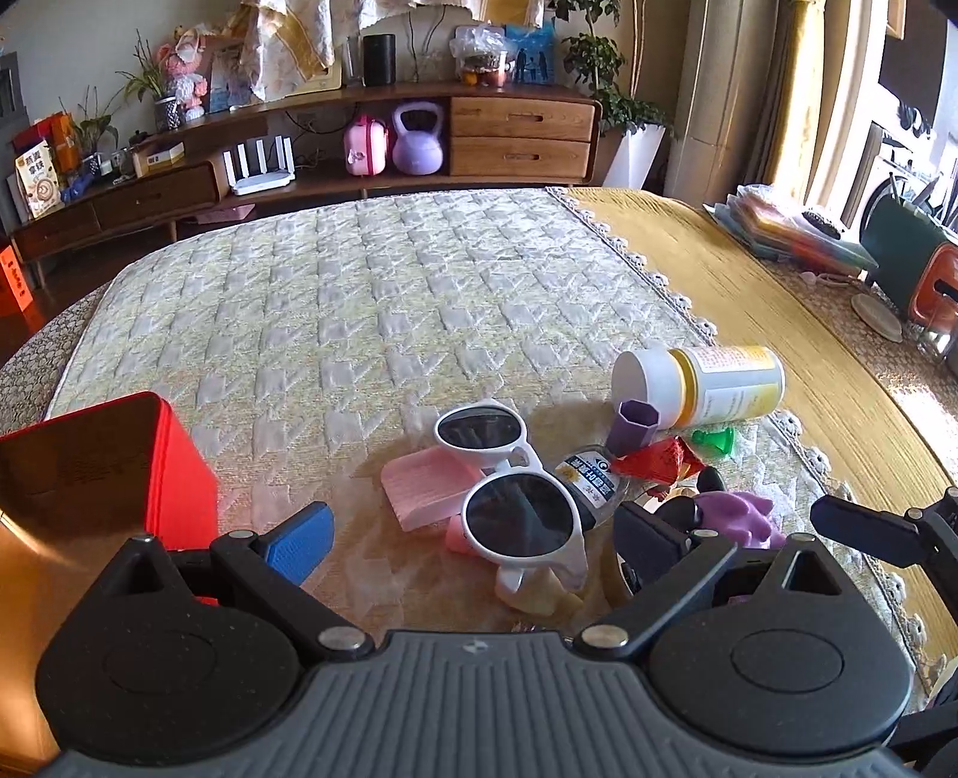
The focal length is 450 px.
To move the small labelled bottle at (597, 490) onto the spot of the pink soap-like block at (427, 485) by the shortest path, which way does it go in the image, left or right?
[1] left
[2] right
1

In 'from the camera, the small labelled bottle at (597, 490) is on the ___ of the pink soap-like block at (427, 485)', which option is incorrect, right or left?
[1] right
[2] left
2

